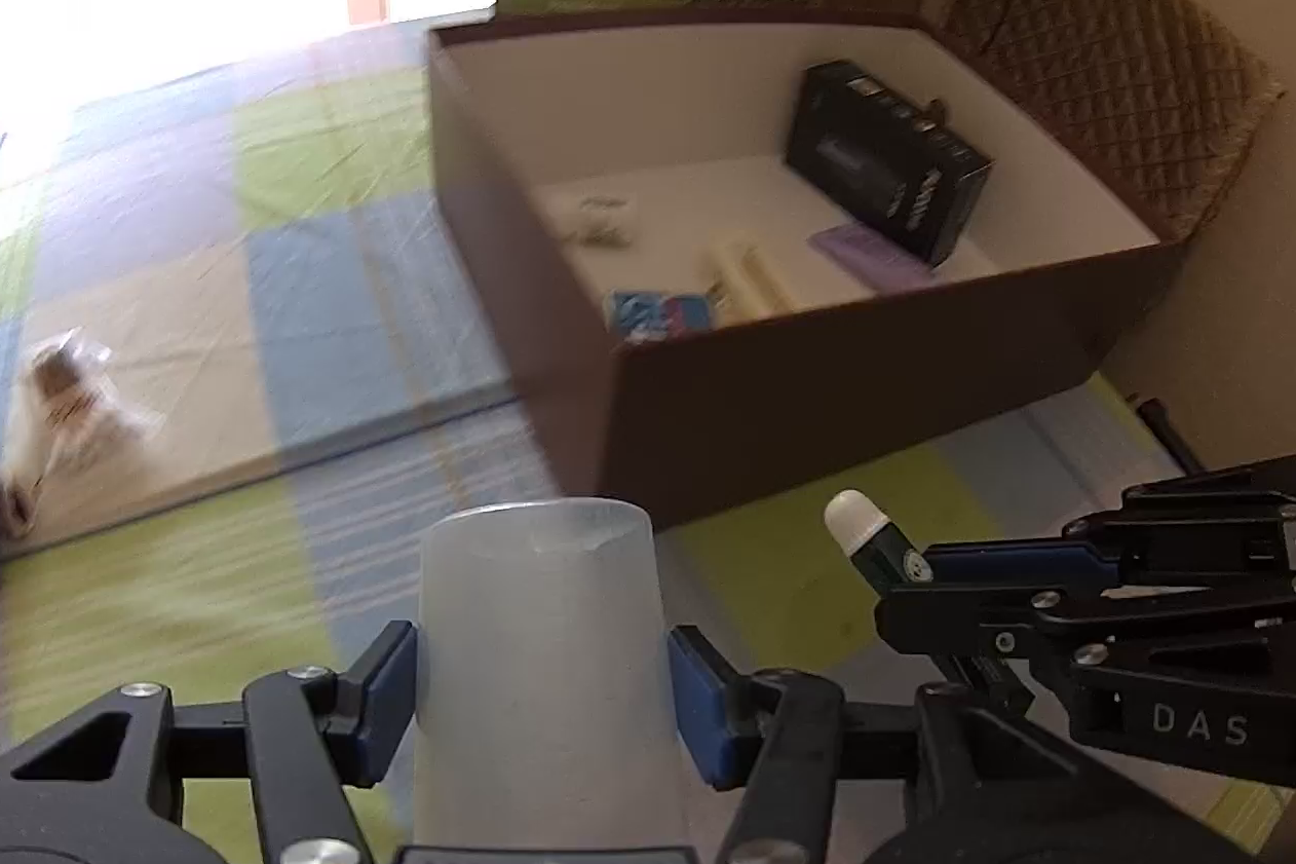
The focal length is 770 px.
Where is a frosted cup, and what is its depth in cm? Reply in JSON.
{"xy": [546, 711], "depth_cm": 12.7}
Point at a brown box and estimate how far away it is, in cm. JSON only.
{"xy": [660, 109], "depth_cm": 42.3}
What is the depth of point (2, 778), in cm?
6.2
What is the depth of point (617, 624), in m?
0.136
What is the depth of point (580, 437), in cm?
26.8
